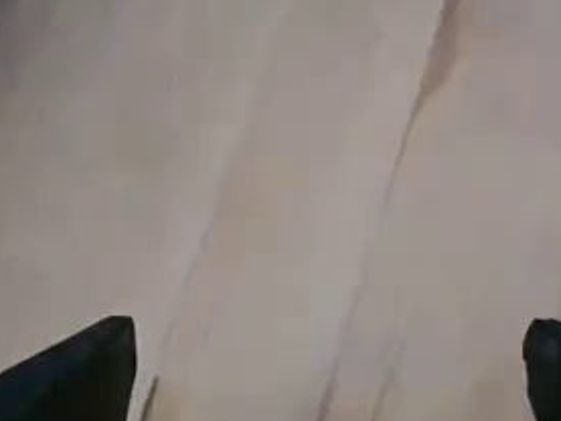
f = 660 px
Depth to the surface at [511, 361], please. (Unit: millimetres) Around 144 mm.
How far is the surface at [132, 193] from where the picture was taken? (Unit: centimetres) It's roughly 19.0 cm from the lens.
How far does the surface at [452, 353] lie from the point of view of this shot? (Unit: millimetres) Roughly 148 mm from the viewpoint.
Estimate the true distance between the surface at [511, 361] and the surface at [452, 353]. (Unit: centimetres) Best guess: 1.2 cm.
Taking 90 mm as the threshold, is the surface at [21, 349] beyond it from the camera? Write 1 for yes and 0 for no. 1
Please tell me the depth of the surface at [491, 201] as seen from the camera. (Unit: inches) It's roughly 6.2 in from the lens.
